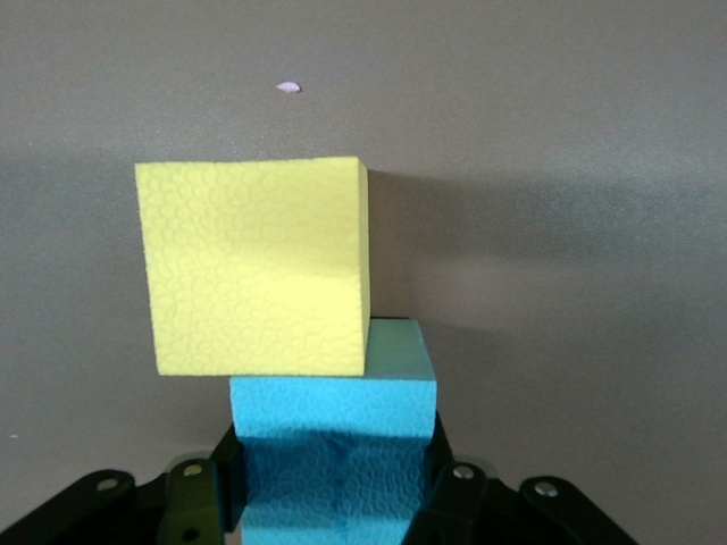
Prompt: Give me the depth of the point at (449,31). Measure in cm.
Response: 16.5 cm

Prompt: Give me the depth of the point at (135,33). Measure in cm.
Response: 16.9 cm

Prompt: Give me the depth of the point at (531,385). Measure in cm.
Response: 19.1 cm

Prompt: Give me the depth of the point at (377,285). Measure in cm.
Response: 18.5 cm

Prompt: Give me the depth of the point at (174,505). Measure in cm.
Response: 9.5 cm

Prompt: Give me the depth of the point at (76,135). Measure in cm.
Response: 17.7 cm

